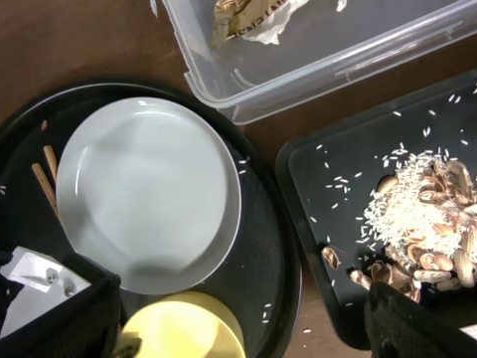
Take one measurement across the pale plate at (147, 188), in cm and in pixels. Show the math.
Actual size ≈ 18.4 cm
Opposite edges: (74, 134), (227, 253)
Size in the image = √((227 − 74)² + (253 − 134)²) = 194 px
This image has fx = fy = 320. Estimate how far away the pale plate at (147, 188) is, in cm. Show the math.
Distance = focal length × actual size ÷ size in the image = 320 × 18.4 ÷ 194 = 30.4 cm
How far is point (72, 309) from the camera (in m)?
0.072
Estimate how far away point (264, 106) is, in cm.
29.2
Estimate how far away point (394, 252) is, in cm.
28.5
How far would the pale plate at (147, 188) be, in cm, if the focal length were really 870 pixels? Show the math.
Distance = focal length × actual size ÷ size in the image = 870 × 18.4 ÷ 194 = 82.5 cm
